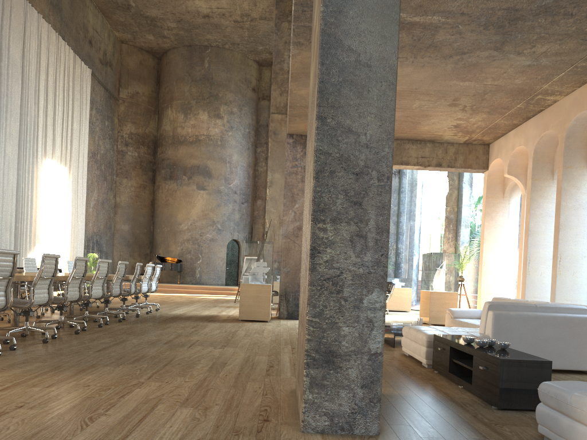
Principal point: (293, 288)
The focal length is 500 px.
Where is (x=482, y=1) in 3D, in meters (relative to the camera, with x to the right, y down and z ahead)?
(1.97, -3.00, 5.26)

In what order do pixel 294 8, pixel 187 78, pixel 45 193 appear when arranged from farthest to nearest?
pixel 187 78
pixel 45 193
pixel 294 8

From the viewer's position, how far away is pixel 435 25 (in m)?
5.79

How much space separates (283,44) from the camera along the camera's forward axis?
685 inches

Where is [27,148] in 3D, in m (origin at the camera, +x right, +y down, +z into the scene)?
(-8.02, -4.20, 15.18)

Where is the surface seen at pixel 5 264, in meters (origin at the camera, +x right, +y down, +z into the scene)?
(-2.82, -0.23, 4.94)

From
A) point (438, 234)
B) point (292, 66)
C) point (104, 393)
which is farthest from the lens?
point (438, 234)

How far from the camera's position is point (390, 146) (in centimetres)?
283

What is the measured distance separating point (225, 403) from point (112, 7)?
2218 centimetres

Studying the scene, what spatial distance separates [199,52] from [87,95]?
6.45 m

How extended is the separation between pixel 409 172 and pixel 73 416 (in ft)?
156

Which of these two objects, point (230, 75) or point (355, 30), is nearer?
point (355, 30)

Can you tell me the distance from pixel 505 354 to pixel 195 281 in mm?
21021

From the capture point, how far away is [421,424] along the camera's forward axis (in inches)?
123

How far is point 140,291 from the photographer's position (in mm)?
10045

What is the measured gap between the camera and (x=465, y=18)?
5.62 meters

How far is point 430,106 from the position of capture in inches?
333

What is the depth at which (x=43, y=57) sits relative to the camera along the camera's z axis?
16.0 meters

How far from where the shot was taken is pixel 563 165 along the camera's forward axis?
774 cm

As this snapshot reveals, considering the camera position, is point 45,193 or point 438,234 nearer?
point 45,193

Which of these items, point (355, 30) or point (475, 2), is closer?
point (355, 30)

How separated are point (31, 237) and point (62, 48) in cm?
684

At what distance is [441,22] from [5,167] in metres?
12.8
